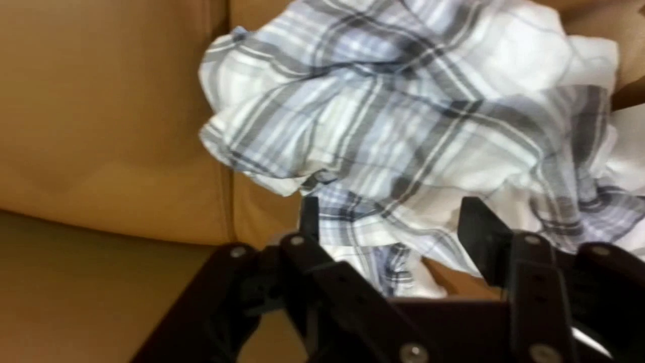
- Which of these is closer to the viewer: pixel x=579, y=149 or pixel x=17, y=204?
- pixel x=579, y=149
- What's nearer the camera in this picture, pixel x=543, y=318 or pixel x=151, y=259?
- pixel x=543, y=318
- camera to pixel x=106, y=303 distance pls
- roughly 455 millimeters
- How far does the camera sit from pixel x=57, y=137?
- roughly 428 millimeters
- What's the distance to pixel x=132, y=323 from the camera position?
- roughly 442 millimeters
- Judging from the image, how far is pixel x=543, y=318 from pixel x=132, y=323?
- roughly 478 millimeters
